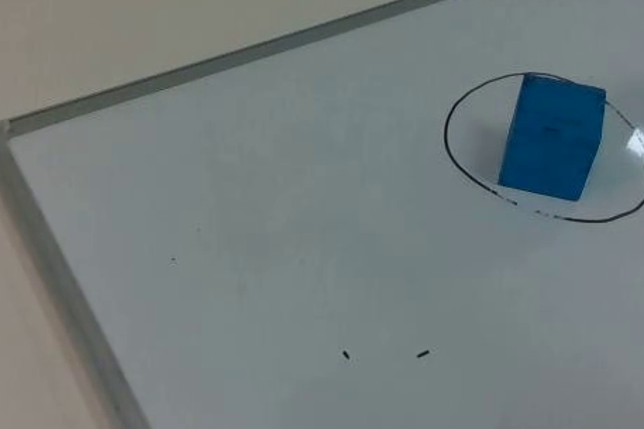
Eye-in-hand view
The blue cube is roughly 49 mm across.
Going straight from the blue cube at pixel (557,122) to the drawn circle at pixel (544,206) covers 54 mm.
